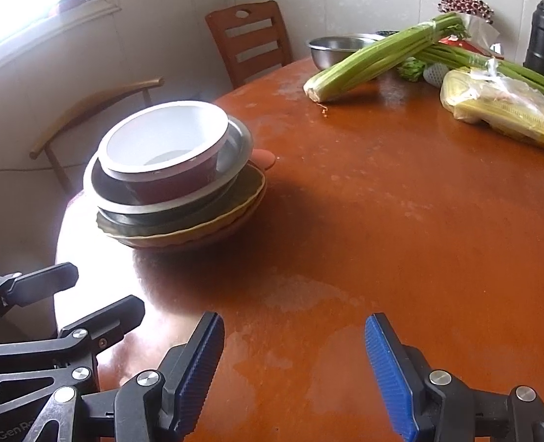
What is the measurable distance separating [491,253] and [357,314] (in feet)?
0.437

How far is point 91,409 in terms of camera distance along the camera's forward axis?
6.4 centimetres

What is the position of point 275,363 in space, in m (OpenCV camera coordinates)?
(0.001, 0.087, 0.171)

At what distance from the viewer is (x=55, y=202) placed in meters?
0.823

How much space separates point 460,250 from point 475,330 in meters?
0.074

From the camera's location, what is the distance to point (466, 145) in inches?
12.88

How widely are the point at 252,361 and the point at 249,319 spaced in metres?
0.030

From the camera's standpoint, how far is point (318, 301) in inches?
7.83

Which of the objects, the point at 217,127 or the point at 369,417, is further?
the point at 217,127

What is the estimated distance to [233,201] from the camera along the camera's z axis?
0.710 feet

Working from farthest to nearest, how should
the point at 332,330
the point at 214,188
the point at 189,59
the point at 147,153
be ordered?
the point at 189,59
the point at 147,153
the point at 214,188
the point at 332,330

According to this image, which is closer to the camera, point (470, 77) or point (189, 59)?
point (470, 77)

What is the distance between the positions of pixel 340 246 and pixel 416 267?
0.062m

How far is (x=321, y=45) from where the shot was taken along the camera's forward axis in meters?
0.563

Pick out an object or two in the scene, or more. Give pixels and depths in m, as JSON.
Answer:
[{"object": "table", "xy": [450, 248], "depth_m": 0.215}]

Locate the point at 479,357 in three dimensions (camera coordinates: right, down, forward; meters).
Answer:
(0.133, 0.087, 0.147)

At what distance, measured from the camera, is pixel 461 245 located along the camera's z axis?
215mm

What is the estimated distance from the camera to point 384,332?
98mm
